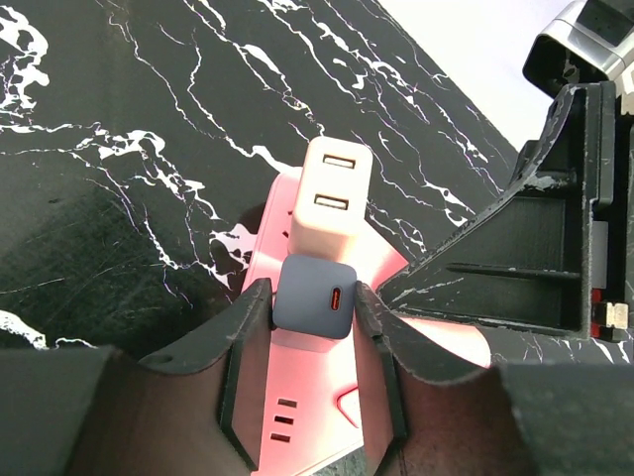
Where in the image do you see the grey plug, and how far from the camera (in mm)?

<316, 294>, 138 mm

Give a pixel on the pink socket strip, and its distance along the optical axis in mm.

<321, 427>, 151 mm

